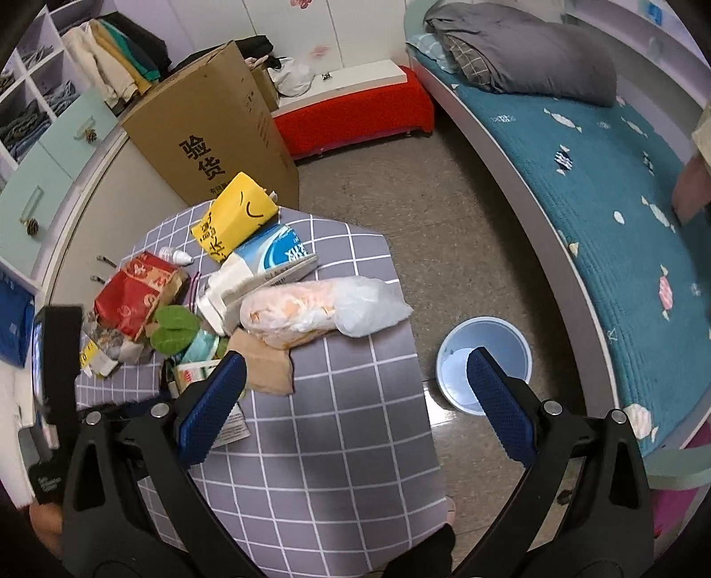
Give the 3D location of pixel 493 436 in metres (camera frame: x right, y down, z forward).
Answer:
(0.438, 0.525, 0.689)

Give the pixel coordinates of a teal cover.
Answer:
(600, 199)

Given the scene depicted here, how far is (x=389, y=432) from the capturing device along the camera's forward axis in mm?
184

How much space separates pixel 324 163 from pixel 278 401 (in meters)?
1.398

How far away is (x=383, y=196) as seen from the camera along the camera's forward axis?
1.216 metres

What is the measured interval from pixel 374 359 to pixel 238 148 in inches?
38.31

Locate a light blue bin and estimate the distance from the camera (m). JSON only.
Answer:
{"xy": [508, 351], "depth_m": 0.657}

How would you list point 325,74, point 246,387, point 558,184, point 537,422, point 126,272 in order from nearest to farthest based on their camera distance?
point 537,422
point 246,387
point 126,272
point 558,184
point 325,74

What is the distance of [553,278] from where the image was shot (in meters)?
0.587

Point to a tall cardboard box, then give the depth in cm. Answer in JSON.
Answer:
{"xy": [213, 133], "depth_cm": 78.4}

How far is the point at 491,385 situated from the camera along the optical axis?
0.089 meters

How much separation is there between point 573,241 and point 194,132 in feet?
3.912

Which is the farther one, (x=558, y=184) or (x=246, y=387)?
(x=558, y=184)

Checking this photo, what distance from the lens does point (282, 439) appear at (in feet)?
0.641

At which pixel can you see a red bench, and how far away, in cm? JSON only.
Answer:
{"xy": [356, 111], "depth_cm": 115.8}

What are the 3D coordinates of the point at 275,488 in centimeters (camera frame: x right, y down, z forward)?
(-7.1, 18.5, 17.4)

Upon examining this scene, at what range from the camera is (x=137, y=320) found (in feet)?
0.744

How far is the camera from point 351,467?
0.575 feet

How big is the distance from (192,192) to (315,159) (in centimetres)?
71.5

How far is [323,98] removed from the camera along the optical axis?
111.4 cm

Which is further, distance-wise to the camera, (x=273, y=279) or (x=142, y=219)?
(x=142, y=219)
